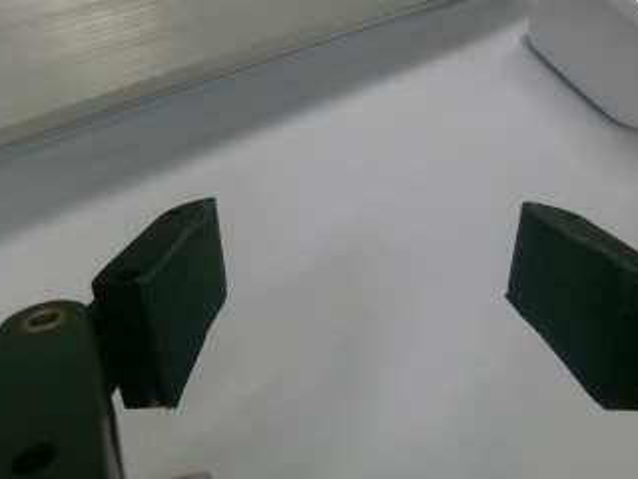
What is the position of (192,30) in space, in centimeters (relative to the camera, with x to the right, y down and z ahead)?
(-6.9, -11.5, 23.9)

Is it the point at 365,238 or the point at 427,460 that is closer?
the point at 427,460

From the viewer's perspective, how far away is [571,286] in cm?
8.5

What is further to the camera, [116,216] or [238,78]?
[238,78]

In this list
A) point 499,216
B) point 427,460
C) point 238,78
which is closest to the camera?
point 427,460

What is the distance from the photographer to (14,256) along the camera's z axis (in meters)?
0.18

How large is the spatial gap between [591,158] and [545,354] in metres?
0.14

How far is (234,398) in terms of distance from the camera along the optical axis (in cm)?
15.9

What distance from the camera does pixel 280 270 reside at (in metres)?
0.19

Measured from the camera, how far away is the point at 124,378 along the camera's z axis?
7.9cm

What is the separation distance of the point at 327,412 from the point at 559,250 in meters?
0.11

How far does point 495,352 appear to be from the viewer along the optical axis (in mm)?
184

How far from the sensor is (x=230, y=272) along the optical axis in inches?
7.30

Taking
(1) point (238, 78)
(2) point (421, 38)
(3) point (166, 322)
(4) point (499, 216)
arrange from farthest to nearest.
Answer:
1. (2) point (421, 38)
2. (1) point (238, 78)
3. (4) point (499, 216)
4. (3) point (166, 322)

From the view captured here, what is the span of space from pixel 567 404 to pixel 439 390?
5.7 cm

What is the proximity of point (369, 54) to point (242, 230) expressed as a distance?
15.5 cm

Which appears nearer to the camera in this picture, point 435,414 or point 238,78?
point 435,414

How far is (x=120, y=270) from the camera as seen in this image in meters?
0.08

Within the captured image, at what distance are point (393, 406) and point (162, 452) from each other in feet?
0.28

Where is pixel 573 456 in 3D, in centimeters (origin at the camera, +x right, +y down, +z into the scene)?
(10.1, 8.6, 16.6)

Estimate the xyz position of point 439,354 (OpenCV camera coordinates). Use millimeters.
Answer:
(51, 48, 180)

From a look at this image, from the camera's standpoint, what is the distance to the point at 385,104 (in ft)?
0.84

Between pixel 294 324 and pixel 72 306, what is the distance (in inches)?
4.26
